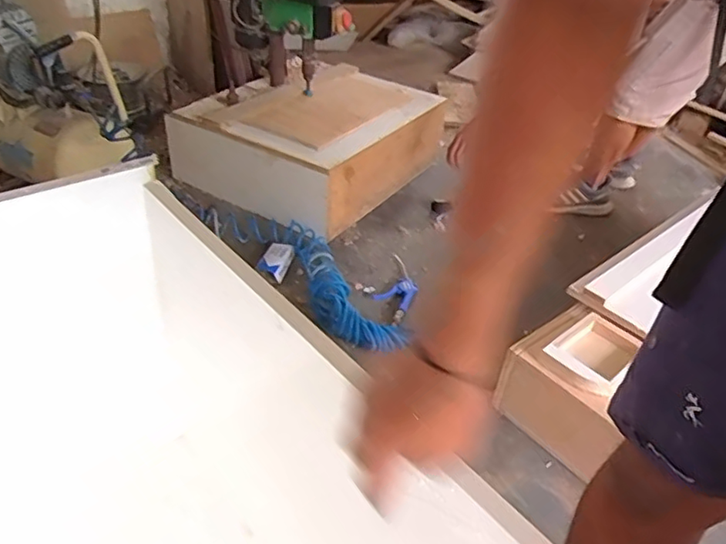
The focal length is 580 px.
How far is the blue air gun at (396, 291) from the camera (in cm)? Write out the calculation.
Opposite edges: (368, 296), (418, 289)
Physical size: about 12.6 cm
Apparent size = sqrt((418 - 368)^2 + (296 - 289)^2) = 50 px
Depth = focal length * physical size / apparent size = 580 * 12.6 / 50 = 146.2 cm
